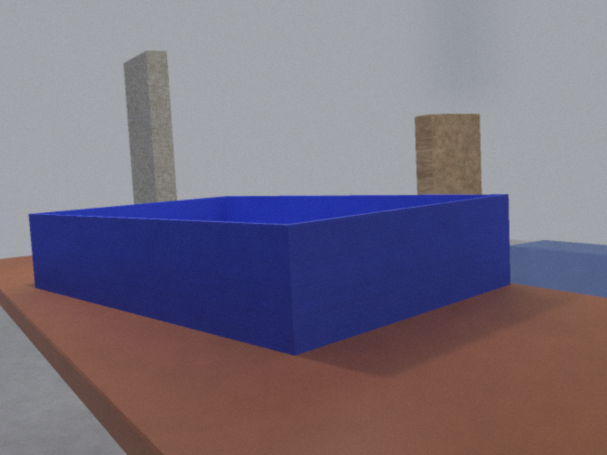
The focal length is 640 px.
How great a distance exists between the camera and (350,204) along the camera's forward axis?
103.9 centimetres

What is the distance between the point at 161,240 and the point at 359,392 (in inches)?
13.15

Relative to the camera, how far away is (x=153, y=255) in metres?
0.741

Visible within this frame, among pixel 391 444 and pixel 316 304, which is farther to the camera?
pixel 316 304

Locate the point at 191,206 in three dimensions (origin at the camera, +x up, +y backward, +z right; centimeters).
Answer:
(4.1, -121.1, -21.3)

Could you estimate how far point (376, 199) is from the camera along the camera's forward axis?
1.000 m

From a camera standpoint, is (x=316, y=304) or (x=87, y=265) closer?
(x=316, y=304)

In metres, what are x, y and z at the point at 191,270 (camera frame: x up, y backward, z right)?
(-0.047, -0.689, -0.122)

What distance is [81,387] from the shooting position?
56.1cm

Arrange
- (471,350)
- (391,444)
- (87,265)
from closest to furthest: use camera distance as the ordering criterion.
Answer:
(391,444) → (471,350) → (87,265)

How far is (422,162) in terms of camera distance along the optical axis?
8.213ft

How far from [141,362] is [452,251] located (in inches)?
15.15

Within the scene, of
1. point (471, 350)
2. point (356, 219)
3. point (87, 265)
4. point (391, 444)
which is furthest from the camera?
point (87, 265)

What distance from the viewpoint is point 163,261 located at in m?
0.727

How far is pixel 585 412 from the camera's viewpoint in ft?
1.421

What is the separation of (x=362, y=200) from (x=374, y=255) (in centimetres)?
36.6

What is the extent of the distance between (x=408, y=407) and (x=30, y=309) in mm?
591

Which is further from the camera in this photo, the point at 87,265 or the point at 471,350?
the point at 87,265

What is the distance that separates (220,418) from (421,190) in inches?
85.03

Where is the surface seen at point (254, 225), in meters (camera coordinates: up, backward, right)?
(0.002, -0.606, -0.047)

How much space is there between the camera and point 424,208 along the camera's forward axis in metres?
0.720

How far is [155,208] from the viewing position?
45.46 inches

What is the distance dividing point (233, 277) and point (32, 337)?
0.996 feet
